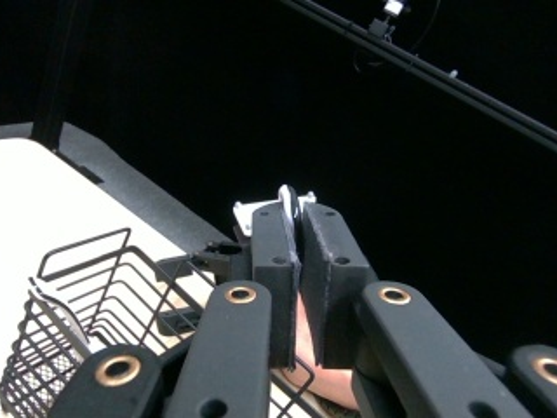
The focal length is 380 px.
[request] Looking at this photo, what's the depth of the point at (178,86)?
[reply] The depth is 1353 millimetres.
[request] Compute the depth of the point at (333,138) in camera coordinates.
[reply] I'd say 1194 millimetres.
[request] Range to the point at (6,87)?
[reply] The point at (6,87) sits about 1288 millimetres away.
